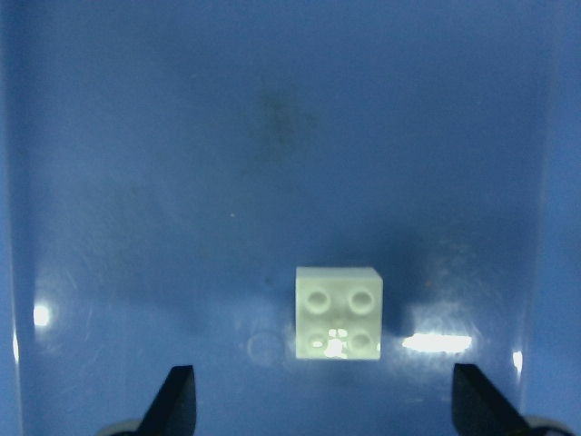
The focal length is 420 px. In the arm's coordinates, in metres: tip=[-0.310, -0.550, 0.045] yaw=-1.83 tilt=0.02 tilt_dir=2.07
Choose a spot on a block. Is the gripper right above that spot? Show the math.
Block: at (339, 300)
Where the gripper would land: (324, 363)
Gap right in the picture ≈ 0.006 m
Gap up in the picture ≈ 0.025 m
Picture right, in the arm's axes = (cos(yaw), sin(yaw)) = (cos(-1.83), sin(-1.83)) = (-0.256, -0.967)
Picture up, in the arm's axes = (-sin(yaw), cos(yaw)) = (0.967, -0.256)
Move = gap right × picture right + gap up × picture up = 0.006 × (-0.256, -0.967) + 0.025 × (0.967, -0.256) = (0.023, -0.012) m
Target = tip + move = (-0.310, -0.550) + (0.023, -0.012) = (-0.287, -0.562) m
Distance to move = √(0.023² + (-0.012)²) = 0.026 m
Lined up (within 0.02 m)? 0.026 ≥ 0.02, so no
